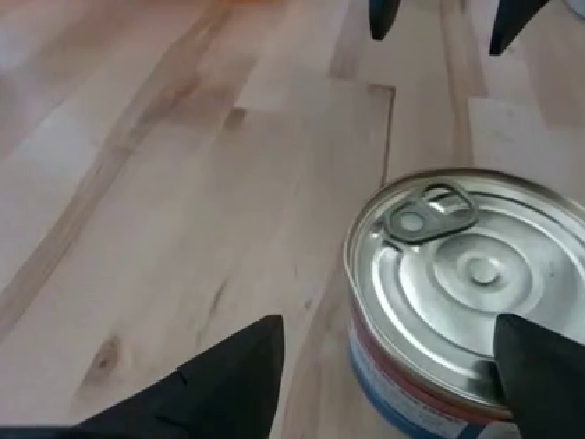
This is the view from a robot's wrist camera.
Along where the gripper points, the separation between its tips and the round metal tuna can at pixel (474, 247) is 0.029 m.
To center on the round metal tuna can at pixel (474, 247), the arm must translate right.
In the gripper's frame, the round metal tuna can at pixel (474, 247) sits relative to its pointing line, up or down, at 0.012 m up.
